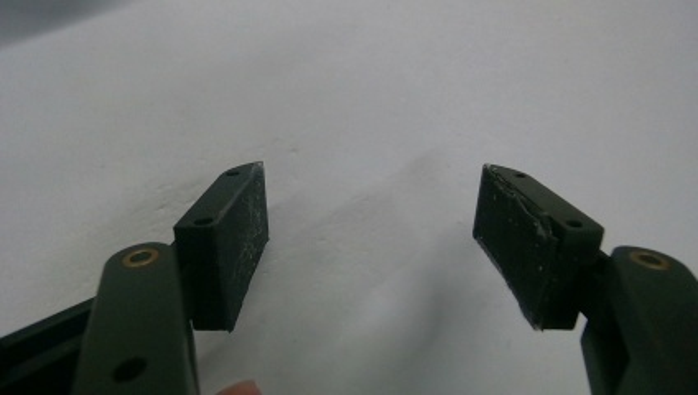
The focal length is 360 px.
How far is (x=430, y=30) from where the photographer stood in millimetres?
155

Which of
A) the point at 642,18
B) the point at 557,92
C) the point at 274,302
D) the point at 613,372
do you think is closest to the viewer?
the point at 613,372

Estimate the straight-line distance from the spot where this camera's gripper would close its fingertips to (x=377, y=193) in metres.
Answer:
0.018

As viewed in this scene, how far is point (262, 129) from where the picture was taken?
0.126 metres

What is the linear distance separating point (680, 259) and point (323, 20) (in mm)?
168

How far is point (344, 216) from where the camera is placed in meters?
0.120

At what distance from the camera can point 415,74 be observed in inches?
5.72

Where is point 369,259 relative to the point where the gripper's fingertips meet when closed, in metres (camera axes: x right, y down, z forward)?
(0.002, 0.025, 0.009)

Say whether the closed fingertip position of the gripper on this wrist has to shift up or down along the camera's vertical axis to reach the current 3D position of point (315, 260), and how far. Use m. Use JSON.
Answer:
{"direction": "down", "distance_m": 0.025}

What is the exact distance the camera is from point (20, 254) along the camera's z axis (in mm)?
103

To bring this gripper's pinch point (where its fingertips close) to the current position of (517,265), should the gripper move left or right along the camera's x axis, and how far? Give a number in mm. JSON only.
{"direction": "right", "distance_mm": 35}

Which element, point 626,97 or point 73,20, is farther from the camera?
point 626,97

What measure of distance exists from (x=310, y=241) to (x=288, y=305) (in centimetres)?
2.1

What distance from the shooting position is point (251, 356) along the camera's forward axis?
102mm

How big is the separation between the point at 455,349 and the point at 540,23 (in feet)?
0.501

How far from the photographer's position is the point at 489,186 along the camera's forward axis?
0.318ft

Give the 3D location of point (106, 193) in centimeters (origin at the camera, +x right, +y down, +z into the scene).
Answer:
(-7.6, -0.1, 11.2)

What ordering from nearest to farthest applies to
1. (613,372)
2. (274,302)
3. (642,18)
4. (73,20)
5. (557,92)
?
(613,372)
(274,302)
(73,20)
(557,92)
(642,18)

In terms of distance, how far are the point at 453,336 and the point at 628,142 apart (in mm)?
116

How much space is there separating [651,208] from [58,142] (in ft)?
0.711

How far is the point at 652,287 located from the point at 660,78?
159 millimetres

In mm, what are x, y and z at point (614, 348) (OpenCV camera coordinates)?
(47, 27, 63)

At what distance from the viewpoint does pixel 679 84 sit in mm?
167

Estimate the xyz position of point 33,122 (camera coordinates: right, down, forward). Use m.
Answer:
(-0.103, -0.025, 0.116)

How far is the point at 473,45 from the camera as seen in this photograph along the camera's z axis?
156mm

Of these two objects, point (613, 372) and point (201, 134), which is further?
point (201, 134)
